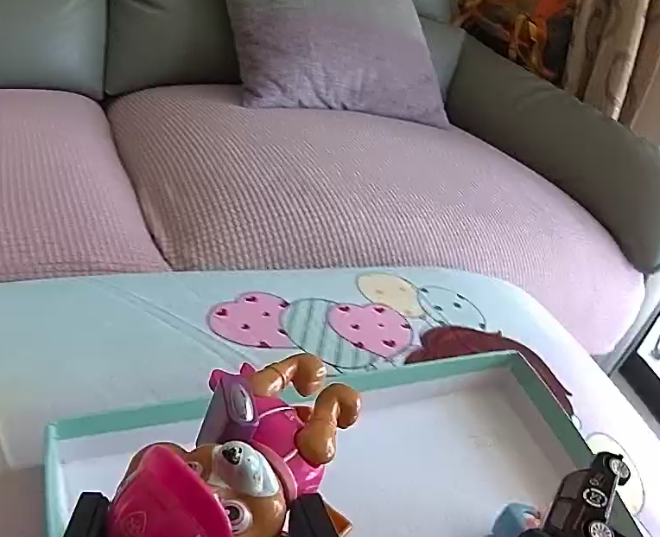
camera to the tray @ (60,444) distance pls roughly 20.1 centimeters
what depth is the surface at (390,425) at roughly 28.9 centimeters
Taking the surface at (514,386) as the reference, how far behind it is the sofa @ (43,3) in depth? roughly 36.8 centimeters
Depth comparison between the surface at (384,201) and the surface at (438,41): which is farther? the surface at (438,41)
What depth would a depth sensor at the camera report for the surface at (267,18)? roughly 76.6 centimeters
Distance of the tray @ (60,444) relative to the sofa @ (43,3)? roughly 80.0 centimeters
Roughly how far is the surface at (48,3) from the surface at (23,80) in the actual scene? roughly 14.4 centimeters
